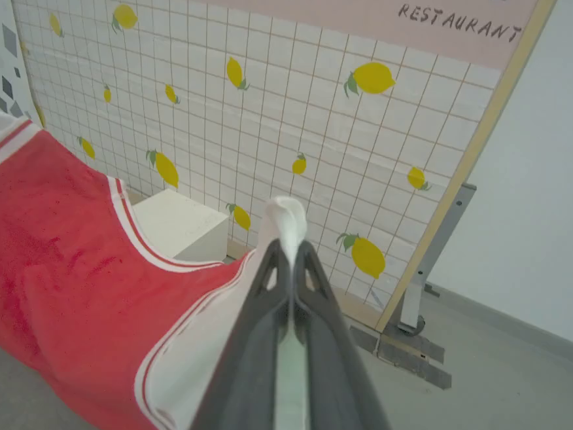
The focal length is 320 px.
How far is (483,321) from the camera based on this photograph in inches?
34.34

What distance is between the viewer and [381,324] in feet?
2.57

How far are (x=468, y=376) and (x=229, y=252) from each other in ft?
2.21

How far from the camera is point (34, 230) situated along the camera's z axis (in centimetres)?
25.9

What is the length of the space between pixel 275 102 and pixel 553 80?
1.699 feet

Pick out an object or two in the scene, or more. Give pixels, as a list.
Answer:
- garment (42, 259)

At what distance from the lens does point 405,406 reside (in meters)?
0.67

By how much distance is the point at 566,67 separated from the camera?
0.57m

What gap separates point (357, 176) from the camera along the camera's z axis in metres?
0.64

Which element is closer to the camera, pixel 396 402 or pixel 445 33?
pixel 445 33

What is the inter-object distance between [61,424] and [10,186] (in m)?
0.19

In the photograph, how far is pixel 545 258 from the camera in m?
0.73

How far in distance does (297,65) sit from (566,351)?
0.95 meters

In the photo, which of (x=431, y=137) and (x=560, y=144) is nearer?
(x=431, y=137)

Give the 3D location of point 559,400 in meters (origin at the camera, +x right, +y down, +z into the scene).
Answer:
(0.632, 0.430, 0.723)

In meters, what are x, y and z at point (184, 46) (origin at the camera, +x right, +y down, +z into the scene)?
(-0.221, -0.365, 0.691)

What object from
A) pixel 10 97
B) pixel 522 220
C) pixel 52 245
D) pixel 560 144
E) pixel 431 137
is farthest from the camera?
pixel 10 97

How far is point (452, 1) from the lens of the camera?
463 millimetres
